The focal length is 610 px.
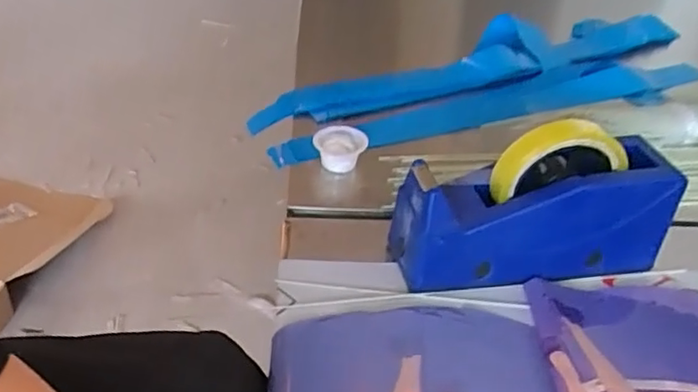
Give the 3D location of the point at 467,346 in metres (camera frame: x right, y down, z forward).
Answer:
(0.084, 0.111, 0.473)

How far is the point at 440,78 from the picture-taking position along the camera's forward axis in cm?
75.0

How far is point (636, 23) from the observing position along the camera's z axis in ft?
2.880

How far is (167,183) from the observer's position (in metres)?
1.339

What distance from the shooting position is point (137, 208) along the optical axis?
1275mm

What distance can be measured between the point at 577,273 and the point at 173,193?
38.76 inches

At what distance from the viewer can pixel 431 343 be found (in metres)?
0.471

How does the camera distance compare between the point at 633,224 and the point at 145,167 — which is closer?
the point at 633,224

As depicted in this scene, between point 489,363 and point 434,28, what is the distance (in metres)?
1.160

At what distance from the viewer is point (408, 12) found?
1.416 m

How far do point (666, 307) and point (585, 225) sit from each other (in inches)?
3.59

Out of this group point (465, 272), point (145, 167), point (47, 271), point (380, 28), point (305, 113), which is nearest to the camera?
point (465, 272)

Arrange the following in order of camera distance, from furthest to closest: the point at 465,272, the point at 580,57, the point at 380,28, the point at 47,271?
the point at 380,28, the point at 47,271, the point at 580,57, the point at 465,272

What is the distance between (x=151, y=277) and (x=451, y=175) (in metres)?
0.795

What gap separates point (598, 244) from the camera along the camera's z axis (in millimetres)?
519

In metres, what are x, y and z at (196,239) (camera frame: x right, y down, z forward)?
(-0.316, 0.091, 1.225)

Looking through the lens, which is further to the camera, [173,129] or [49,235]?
[173,129]

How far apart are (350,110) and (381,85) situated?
48 millimetres

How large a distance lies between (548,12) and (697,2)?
302mm

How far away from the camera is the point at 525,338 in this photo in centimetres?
47.7

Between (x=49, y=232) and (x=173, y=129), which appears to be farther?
(x=173, y=129)

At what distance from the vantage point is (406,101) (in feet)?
2.457

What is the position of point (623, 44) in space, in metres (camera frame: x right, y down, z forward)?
(0.345, -0.195, 0.857)
